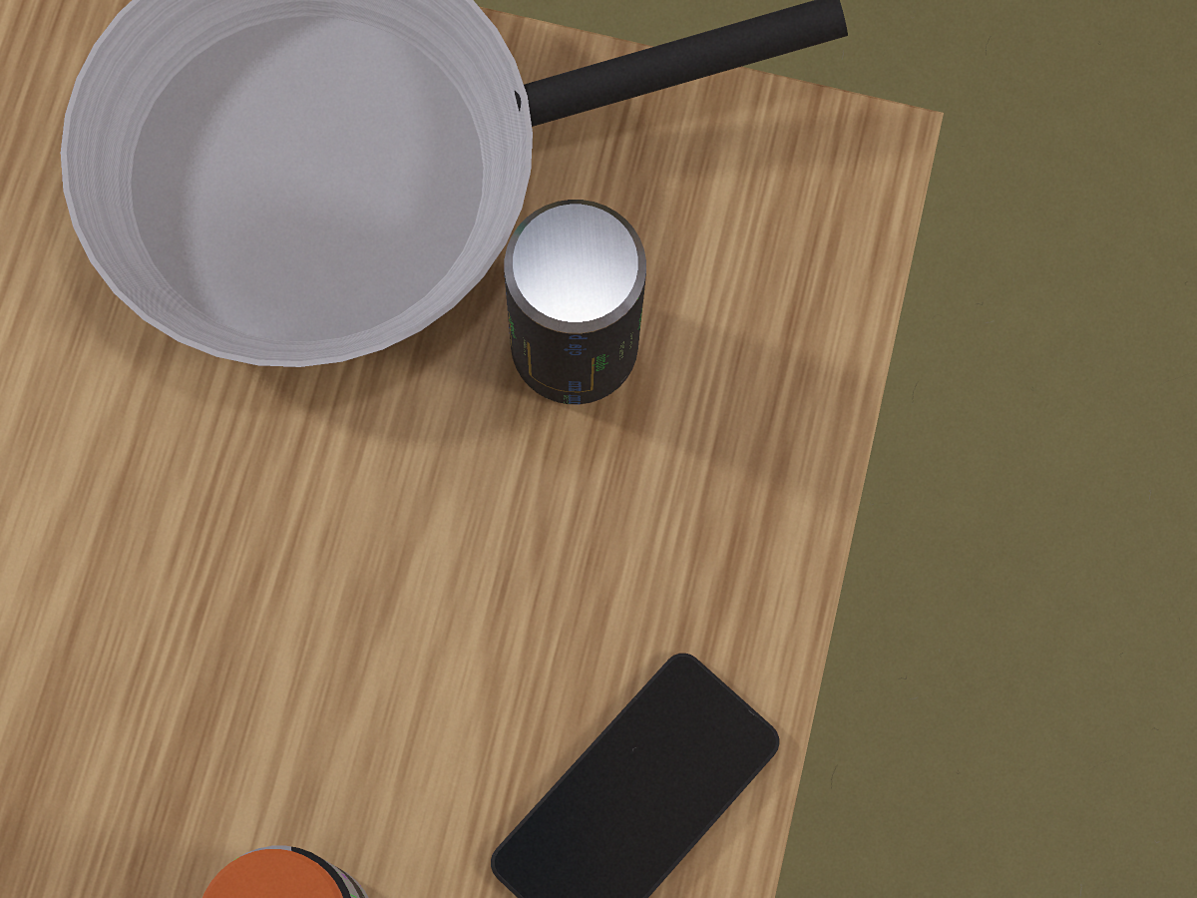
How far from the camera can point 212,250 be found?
1.040 m

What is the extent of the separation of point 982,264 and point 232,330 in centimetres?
119.7

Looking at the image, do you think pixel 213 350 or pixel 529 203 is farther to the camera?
pixel 529 203

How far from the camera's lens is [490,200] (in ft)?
3.405

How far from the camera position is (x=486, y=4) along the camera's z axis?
2131 millimetres

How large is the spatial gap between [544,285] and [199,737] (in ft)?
0.930

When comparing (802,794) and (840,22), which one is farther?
(802,794)

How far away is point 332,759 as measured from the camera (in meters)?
0.974

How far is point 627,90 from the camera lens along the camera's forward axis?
101.9 cm

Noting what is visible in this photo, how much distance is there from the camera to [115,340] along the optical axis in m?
1.030

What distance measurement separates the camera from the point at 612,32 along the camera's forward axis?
2125 mm

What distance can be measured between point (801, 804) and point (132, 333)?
1.060 m

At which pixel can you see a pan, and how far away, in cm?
(330, 159), 105.5 cm

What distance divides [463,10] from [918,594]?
3.514ft

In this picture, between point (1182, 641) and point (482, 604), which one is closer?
point (482, 604)

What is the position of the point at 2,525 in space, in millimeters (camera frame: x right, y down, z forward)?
(-301, 39, 1003)

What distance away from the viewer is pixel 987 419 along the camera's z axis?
6.612 feet

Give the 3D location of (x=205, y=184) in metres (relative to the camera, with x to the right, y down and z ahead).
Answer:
(-0.207, -0.140, 1.050)
